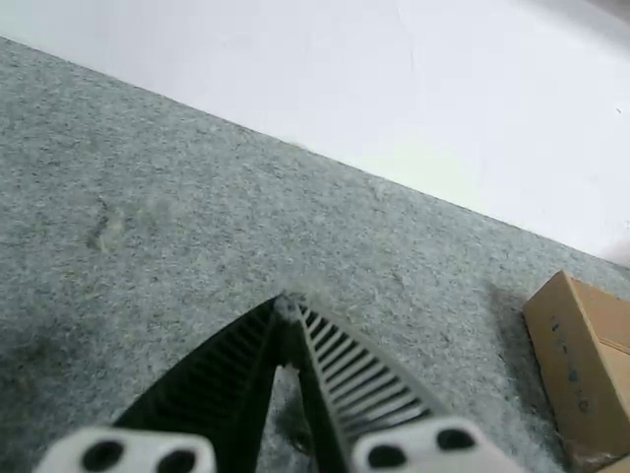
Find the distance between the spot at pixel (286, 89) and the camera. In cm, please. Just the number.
42.5
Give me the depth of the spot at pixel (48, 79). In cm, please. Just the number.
37.7
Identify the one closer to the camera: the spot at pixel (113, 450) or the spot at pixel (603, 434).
spot at pixel (113, 450)
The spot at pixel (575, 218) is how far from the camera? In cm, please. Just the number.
50.9
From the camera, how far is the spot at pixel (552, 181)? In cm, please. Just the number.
48.0
